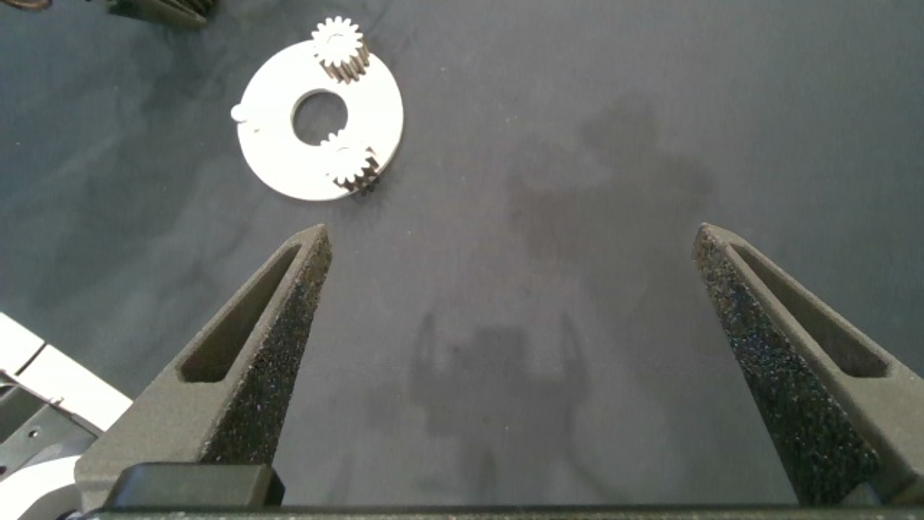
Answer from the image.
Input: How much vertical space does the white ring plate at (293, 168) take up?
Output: 1.5 cm
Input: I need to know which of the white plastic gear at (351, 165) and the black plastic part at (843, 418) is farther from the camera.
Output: the white plastic gear
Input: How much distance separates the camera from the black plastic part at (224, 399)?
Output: 7.3 cm
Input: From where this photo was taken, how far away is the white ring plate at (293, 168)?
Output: 38.1 cm
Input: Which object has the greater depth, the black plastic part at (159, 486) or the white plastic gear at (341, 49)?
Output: the white plastic gear
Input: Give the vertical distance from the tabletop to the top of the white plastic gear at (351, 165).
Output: 1.7 cm
